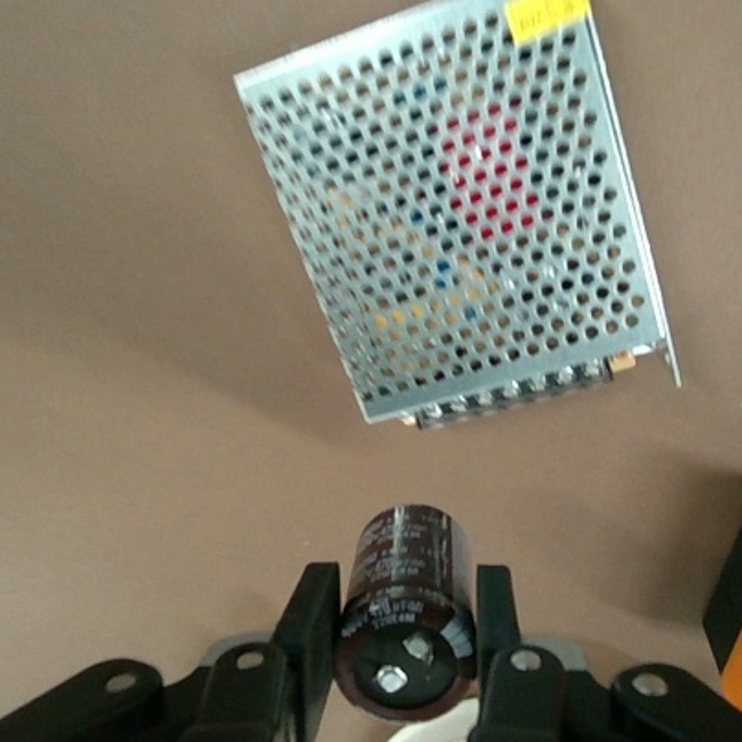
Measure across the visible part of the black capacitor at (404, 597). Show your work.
Real size ~ 5.0 cm
Edges: (404, 505), (404, 720)
Size in the image = 720 - 505 = 215 px
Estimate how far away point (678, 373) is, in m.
0.245
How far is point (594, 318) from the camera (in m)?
0.206
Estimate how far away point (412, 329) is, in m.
0.214
